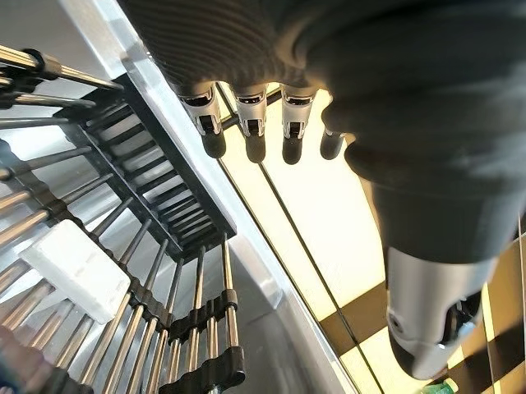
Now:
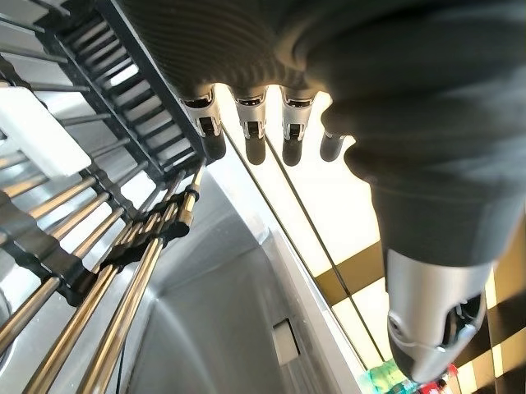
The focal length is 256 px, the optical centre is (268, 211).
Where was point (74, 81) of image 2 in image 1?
[98, 169]
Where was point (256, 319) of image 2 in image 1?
out of view
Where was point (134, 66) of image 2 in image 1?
[159, 150]
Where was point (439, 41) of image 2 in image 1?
on the gripper
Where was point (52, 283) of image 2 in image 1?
out of view
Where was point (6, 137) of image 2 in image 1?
[54, 289]
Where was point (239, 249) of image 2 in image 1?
[253, 315]
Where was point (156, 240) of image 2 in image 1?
[211, 391]
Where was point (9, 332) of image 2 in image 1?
out of view
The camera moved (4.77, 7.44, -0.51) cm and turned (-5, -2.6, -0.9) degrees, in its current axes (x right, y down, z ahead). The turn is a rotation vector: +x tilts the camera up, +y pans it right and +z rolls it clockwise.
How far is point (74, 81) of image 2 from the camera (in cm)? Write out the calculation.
Match in image 1: (98, 169)
Lens distortion: small
With the camera's turn undone = (98, 169) rotated by (5, 2.6, 0.9) degrees = (112, 145)
Shift in y = 145 - 81 = 64 px
Pixels from centre = 145 - 211 = -66 px
Depth = (focal length · move down - pixels from centre · move ahead) / shift = (256 · 7.44 - (-66) · (-0.51)) / 64 = (1904.64 - 33.66) / 64 = 1870.98 / 64 = 29.2 cm
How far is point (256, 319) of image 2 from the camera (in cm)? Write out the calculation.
Match in image 1: out of view, so can't triangulate
Depth by eye ≈ 36.8 cm
